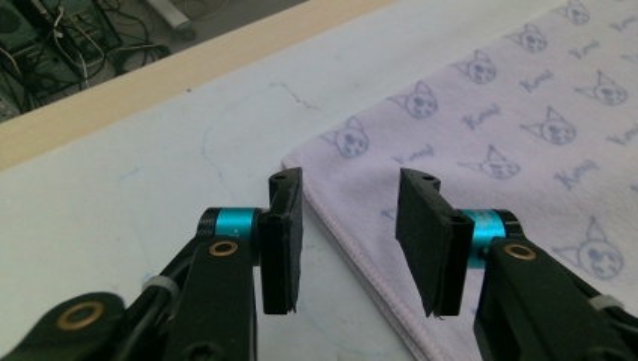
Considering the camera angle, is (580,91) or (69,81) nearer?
(580,91)

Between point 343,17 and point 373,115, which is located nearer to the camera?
point 373,115

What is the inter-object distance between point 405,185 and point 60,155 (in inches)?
8.39

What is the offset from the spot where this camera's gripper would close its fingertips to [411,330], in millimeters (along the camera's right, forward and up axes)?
(31, 30, -59)

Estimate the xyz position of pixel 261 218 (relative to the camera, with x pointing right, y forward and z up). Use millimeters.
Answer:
(-14, 77, -9)

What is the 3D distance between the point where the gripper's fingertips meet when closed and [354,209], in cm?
6.4

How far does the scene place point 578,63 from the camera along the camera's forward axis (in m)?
0.23

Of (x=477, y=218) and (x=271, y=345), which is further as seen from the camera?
(x=271, y=345)

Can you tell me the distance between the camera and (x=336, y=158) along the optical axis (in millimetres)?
195

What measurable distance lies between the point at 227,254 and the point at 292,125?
15.0 cm

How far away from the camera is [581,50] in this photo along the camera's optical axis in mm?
238

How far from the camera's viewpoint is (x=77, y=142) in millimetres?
208

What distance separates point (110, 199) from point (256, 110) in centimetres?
10.2

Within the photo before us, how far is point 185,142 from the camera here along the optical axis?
205 mm

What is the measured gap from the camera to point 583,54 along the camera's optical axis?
23.5 centimetres

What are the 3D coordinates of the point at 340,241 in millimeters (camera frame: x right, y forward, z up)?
(11, 167, -31)

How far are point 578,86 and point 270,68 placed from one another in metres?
0.21

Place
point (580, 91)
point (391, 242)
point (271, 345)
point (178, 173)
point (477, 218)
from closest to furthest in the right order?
point (477, 218) → point (271, 345) → point (391, 242) → point (178, 173) → point (580, 91)

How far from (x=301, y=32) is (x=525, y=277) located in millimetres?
252

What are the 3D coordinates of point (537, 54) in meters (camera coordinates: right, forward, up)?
(0.159, 0.236, 0.092)

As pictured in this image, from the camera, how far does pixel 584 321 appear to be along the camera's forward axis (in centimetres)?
5.2

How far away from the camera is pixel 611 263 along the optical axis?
156 millimetres

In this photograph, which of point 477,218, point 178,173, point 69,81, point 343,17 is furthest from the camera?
point 69,81

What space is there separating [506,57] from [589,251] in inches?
5.71

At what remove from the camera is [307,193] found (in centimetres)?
18.2

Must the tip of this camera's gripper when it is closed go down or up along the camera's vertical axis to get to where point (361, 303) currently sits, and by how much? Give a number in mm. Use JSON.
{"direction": "down", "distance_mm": 49}

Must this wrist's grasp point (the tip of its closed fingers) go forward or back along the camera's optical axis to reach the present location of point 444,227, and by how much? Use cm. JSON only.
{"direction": "back", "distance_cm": 3.8}
